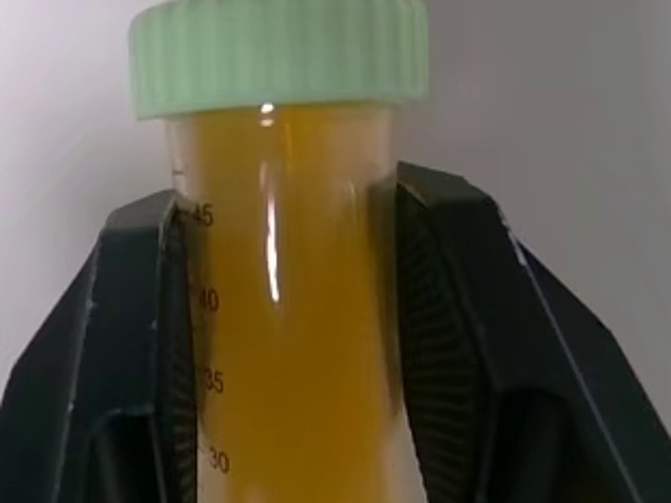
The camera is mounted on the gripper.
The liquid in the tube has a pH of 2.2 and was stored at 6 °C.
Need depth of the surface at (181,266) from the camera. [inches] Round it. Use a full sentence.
From the lens, the surface at (181,266) is about 4in away.
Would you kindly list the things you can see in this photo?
I can see a capped tube of liquid, two gripper fingers and a plain grey background.
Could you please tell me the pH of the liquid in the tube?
The liquid in the tube has a pH of 2.2.
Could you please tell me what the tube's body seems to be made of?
It seems to be made of clear plastic.
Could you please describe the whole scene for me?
A clear tube with a ridged pale green cap is held between two black gripper fingers. The tube contains an orange-yellow liquid and has dark graduation markings on its side. The background is a plain, light grey surface.
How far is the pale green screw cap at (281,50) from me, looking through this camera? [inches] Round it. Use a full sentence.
Along the camera's viewing axis, the pale green screw cap at (281,50) is 3in out.
